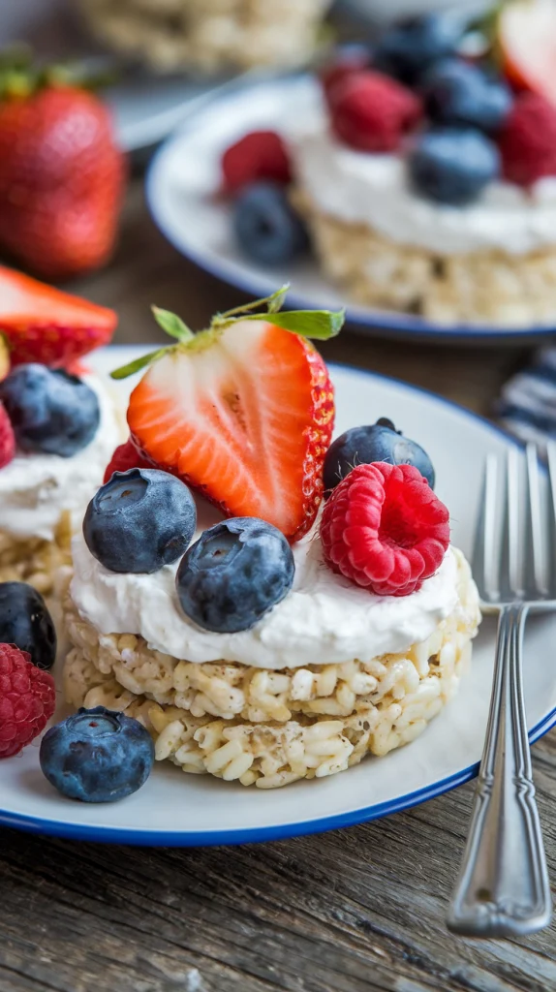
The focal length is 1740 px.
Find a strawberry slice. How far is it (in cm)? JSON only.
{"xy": [241, 418], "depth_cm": 29.0}
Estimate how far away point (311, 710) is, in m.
0.274
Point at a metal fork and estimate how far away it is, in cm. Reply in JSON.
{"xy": [507, 759], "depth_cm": 26.2}
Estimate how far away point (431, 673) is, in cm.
28.3
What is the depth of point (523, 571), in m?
0.311
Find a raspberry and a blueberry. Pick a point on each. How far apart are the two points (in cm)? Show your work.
Raspberry: pixel (385, 529), depth ~ 27.7 cm
Blueberry: pixel (235, 574), depth ~ 26.4 cm
Offset in the image plane ~ 2.4 cm
Depth offset = 27.7 - 26.4 = 1.3 cm
Total distance = sqrt(offset in the image plane**2 + depth offset**2) = sqrt(2.4**2 + 1.3**2) = 2.7 cm
